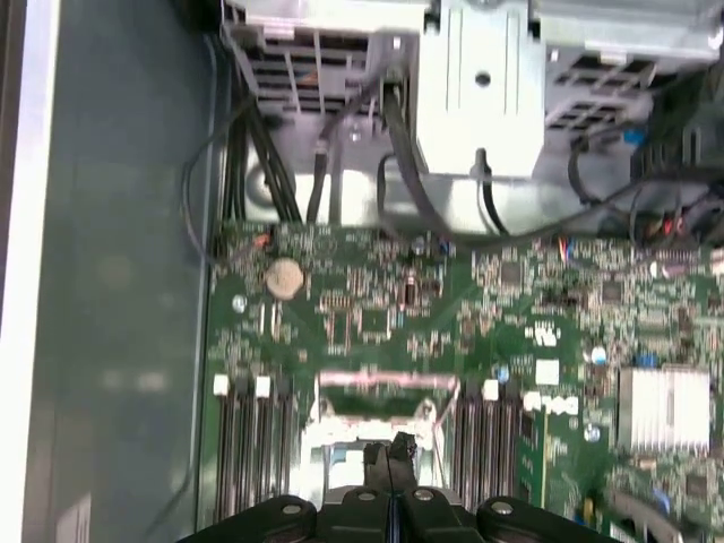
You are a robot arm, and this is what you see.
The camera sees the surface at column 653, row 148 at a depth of 20 centimeters.
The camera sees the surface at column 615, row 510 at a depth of 22 centimeters.
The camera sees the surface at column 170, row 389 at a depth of 20 centimeters.
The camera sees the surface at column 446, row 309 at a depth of 25 centimeters.
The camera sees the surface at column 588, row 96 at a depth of 21 centimeters.
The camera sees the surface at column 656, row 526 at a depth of 19 centimeters.
